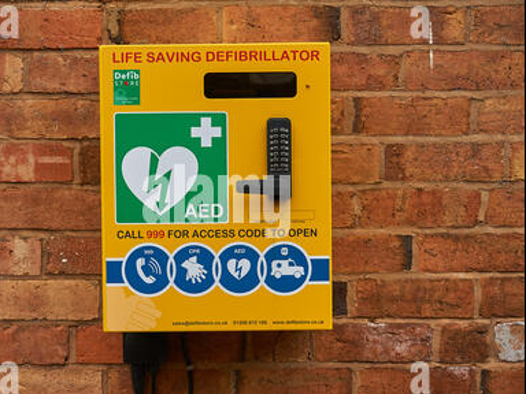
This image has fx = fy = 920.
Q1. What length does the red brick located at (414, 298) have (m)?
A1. 0.226 m

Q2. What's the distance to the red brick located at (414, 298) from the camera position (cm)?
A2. 171.9 cm

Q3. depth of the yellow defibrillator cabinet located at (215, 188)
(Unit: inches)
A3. 59.7 in

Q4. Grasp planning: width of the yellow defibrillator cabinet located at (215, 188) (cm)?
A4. 37.8 cm

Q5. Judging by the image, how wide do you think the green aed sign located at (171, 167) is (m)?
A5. 0.188 m

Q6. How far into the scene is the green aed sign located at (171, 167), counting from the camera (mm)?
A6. 1513 mm

